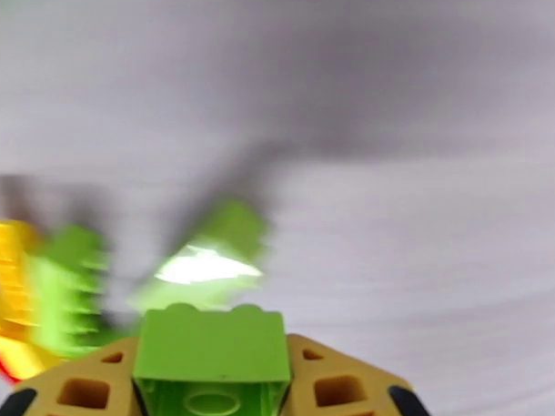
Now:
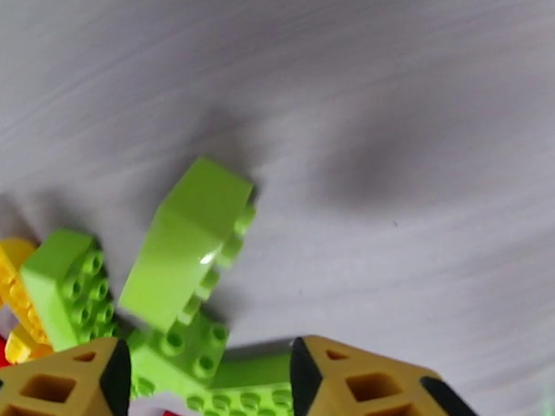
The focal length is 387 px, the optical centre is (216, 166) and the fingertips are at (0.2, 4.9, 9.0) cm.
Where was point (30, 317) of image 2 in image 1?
[9, 296]
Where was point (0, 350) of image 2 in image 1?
out of view
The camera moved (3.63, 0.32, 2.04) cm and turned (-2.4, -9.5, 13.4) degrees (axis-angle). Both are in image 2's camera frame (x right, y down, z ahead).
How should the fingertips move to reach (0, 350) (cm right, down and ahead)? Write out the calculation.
Same point in image 1: out of view, so can't triangulate
Depth ~ 25.1 cm
Right of the camera ~ -18.1 cm
Down from the camera ~ 15.4 cm
Offset = (right, down, depth) - fingertips = (-18.1, 15.4, 25.1) - (0.2, 4.9, 9.0) = (-18.3, 10.5, 16.1) cm
Between the fingers? no
